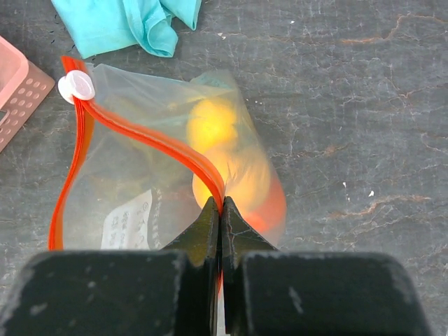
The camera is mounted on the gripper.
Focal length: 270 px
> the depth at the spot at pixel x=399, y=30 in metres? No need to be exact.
0.42
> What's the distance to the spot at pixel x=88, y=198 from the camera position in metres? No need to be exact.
0.39
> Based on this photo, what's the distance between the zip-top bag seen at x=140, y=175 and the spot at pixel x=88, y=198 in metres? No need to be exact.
0.08
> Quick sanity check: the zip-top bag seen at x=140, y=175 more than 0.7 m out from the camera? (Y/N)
N
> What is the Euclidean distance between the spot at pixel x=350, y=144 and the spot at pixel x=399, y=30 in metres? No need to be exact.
0.19
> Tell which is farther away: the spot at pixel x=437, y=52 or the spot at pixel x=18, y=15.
spot at pixel x=437, y=52
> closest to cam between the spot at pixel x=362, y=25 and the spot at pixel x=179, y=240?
spot at pixel x=179, y=240
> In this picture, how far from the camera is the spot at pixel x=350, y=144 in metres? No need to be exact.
0.42
